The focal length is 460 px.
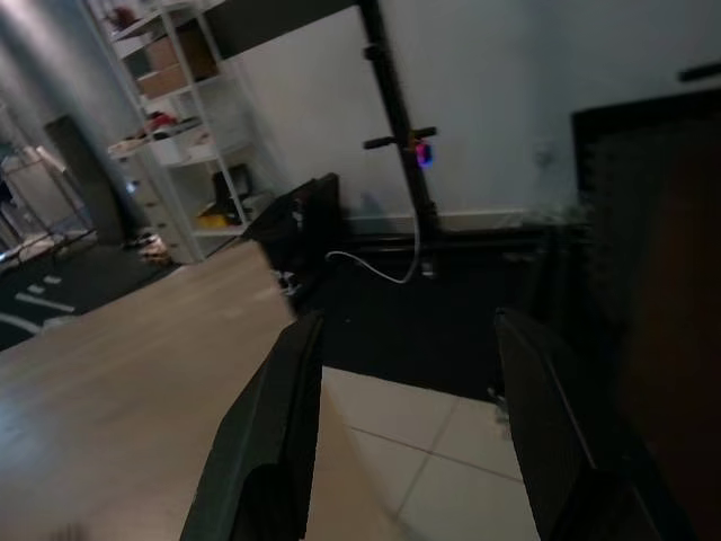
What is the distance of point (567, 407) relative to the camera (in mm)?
72

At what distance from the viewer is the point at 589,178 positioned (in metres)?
1.208

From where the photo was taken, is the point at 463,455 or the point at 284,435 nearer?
the point at 284,435

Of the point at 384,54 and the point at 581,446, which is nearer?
the point at 581,446

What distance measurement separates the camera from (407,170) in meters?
1.411

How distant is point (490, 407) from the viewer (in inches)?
41.72

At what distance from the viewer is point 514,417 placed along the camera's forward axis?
3.75 inches

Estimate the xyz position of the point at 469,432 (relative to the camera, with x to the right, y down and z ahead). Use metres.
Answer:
(0.236, 0.383, 1.033)

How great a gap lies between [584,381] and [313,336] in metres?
0.050

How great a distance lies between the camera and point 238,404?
79 mm

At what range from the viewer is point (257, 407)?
7.5cm

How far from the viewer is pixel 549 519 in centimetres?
7.5

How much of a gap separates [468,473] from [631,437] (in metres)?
0.998

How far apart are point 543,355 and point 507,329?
0.054 ft

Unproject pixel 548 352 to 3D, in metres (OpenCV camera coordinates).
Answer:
(0.034, 0.016, 0.084)

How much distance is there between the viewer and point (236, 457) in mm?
68

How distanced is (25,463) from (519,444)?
0.489 m

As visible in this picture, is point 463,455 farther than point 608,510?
Yes

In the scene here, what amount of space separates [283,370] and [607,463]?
0.053m

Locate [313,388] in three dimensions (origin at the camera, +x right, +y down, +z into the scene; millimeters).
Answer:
(-10, 23, 85)

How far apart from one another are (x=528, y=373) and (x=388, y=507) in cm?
21.1
